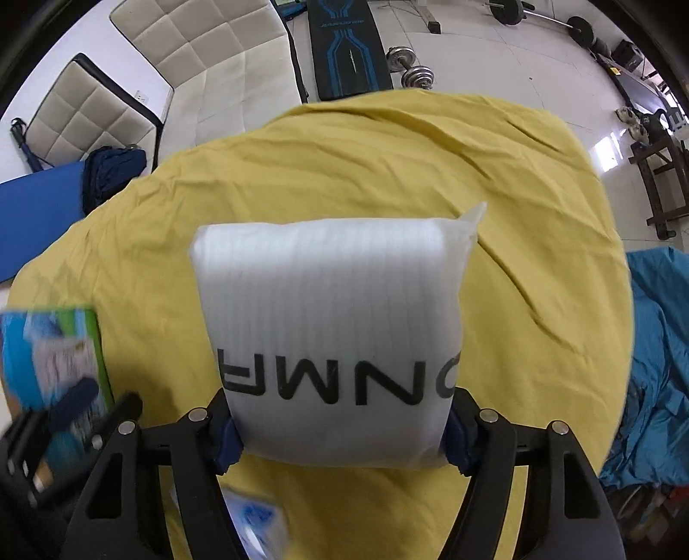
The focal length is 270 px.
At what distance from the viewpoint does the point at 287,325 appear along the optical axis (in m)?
0.069

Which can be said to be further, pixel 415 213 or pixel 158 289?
pixel 158 289

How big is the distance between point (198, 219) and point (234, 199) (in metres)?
0.029

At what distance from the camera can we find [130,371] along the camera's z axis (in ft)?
0.517

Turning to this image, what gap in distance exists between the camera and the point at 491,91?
0.768m

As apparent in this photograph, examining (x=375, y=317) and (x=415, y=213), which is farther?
(x=415, y=213)

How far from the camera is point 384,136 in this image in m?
0.131

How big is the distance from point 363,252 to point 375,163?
0.289ft

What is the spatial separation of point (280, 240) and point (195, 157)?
0.466 feet

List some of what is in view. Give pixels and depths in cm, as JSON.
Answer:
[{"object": "white foam pack", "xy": [336, 331], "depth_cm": 6.7}]

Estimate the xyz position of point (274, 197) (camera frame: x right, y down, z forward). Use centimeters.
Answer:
(-3.8, -5.3, 13.7)

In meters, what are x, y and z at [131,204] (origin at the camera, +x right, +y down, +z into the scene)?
(-0.173, -0.072, 0.157)

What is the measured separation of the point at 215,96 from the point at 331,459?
775mm

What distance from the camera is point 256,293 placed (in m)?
0.069

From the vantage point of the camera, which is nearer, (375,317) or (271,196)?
(375,317)

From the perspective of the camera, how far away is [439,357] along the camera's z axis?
66mm

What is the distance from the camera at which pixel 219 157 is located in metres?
0.146

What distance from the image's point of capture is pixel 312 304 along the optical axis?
67mm
